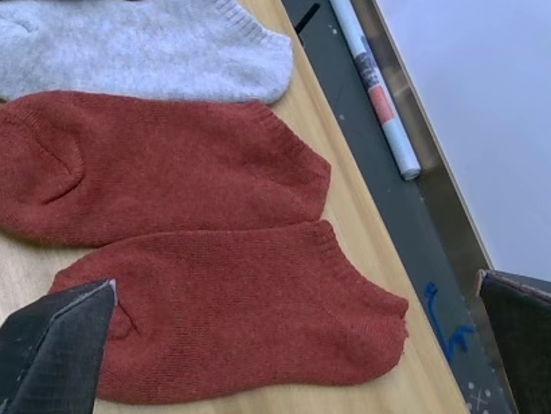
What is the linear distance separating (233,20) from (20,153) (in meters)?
0.182

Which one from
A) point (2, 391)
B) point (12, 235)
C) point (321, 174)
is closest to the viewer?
point (2, 391)

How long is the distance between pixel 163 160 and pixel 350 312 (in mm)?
135

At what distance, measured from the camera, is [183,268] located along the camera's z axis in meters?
0.268

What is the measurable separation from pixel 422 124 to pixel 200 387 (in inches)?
42.71

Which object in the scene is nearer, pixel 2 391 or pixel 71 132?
pixel 2 391

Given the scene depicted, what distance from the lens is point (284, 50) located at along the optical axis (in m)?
0.372

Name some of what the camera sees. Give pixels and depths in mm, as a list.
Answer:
- red socks (163,172): 290 mm

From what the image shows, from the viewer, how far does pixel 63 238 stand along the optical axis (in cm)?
25.0

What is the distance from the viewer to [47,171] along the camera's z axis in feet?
0.851

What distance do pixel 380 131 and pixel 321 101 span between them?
94.4 cm

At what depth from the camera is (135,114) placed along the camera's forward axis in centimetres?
29.5

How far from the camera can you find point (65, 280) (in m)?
0.241

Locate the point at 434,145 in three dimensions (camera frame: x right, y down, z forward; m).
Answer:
(0.360, -0.137, 1.206)

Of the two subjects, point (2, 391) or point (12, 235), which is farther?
point (12, 235)

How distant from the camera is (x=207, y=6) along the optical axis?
0.367 metres

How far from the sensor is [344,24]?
4.386 ft

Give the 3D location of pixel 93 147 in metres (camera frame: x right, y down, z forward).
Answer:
(-0.096, -0.031, 0.274)
